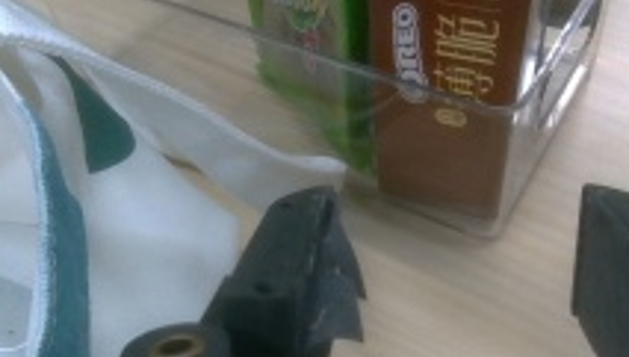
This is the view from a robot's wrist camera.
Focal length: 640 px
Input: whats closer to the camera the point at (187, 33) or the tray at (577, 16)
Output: The tray at (577, 16) is nearer.
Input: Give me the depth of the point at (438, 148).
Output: Around 24.9 centimeters.
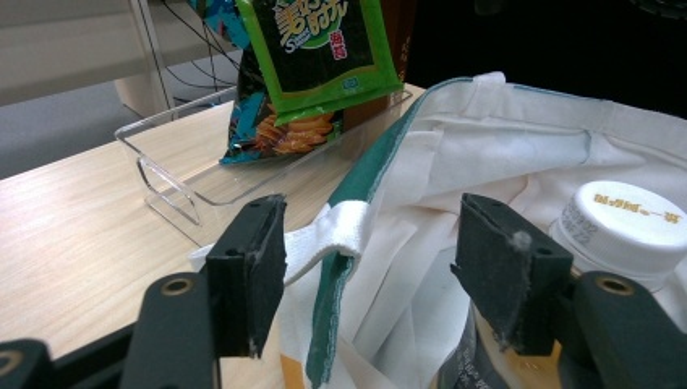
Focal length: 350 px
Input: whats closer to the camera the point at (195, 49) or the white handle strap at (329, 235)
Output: The white handle strap at (329, 235) is nearer.
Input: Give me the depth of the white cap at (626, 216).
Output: Around 9.8 centimeters.
